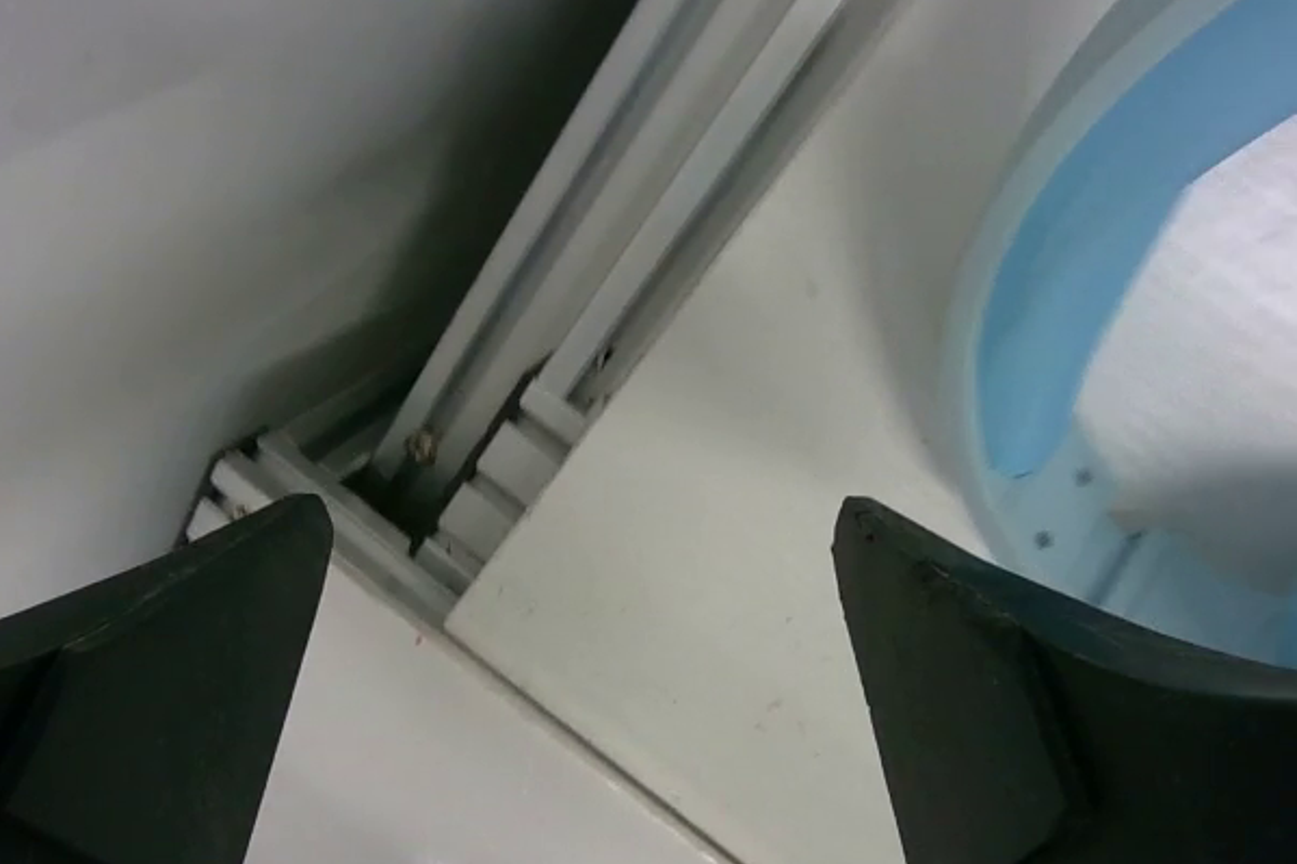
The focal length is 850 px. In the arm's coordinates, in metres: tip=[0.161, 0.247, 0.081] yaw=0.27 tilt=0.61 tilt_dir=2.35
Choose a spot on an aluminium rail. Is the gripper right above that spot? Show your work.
Aluminium rail: pixel (626, 215)
Where the gripper would land: (703, 362)
Offset right in the picture ≈ -0.028 m
Offset up in the picture ≈ 0.037 m
Picture right, in the arm's axes = (cos(yaw), sin(yaw)) = (cos(0.27), sin(0.27)) = (0.964, 0.267)
Picture up, in the arm's axes = (-sin(yaw), cos(yaw)) = (-0.267, 0.964)
Move = offset right × picture right + offset up × picture up = -0.028 × (0.964, 0.267) + 0.037 × (-0.267, 0.964) = (-0.037, 0.028) m
New position = tip + move = (0.161, 0.247) + (-0.037, 0.028) = (0.124, 0.275) m
Distance to move = √((-0.037)² + 0.028²) = 0.046 m
Lined up (within 0.02 m)? 0.046 ≥ 0.02, so no
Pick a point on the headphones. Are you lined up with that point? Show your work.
Headphones: pixel (1038, 302)
Where the gripper would land: (703, 362)
Offset right in the picture ≈ 0.081 m
Offset up in the picture ≈ 0.023 m
Picture right, in the arm's axes = (cos(yaw), sin(yaw)) = (cos(0.27), sin(0.27)) = (0.964, 0.267)
Picture up, in the arm's axes = (-sin(yaw), cos(yaw)) = (-0.267, 0.964)
Move = offset right × picture right + offset up × picture up = 0.081 × (0.964, 0.267) + 0.023 × (-0.267, 0.964) = (0.072, 0.044) m
New position = tip + move = (0.161, 0.247) + (0.072, 0.044) = (0.233, 0.291) m
Distance to move = √(0.072² + 0.044²) = 0.084 m
Lined up (within 0.02 m)? 0.084 ≥ 0.02, so no
